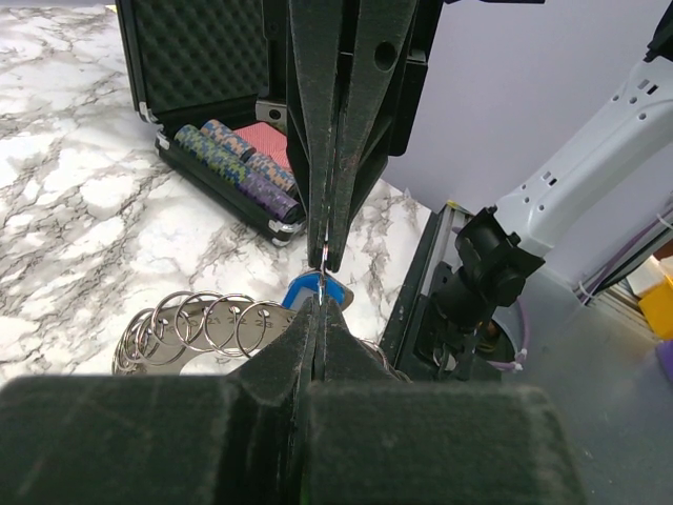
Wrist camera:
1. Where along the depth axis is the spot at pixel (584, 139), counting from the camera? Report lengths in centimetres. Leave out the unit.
38.6
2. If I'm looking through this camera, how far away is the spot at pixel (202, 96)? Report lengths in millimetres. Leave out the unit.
564
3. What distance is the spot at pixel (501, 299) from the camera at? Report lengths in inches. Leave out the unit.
17.7
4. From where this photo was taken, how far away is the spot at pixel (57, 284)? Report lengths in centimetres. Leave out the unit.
33.7
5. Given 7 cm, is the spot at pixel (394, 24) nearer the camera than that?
no
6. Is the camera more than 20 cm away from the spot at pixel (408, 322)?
yes
